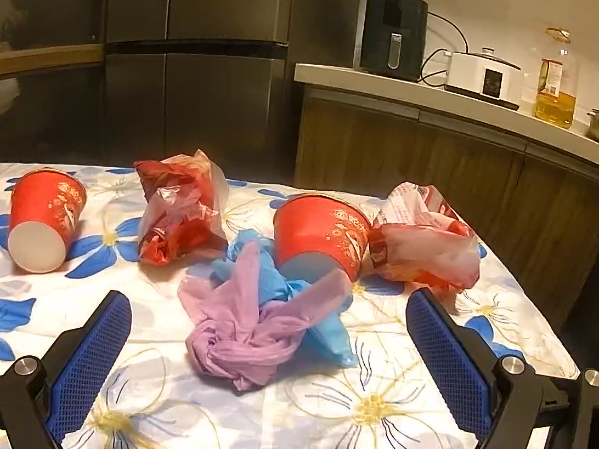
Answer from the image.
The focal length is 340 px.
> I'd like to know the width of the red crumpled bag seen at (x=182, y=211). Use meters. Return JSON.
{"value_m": 0.065}
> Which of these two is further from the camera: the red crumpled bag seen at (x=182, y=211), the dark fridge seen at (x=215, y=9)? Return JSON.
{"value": "dark fridge"}
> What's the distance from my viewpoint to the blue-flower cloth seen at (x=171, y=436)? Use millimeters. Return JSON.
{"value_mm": 135}
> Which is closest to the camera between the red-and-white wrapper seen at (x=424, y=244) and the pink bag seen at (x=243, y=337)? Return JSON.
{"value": "pink bag"}
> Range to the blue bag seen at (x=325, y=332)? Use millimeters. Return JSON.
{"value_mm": 180}
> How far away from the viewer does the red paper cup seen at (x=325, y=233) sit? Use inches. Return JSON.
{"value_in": 9.2}
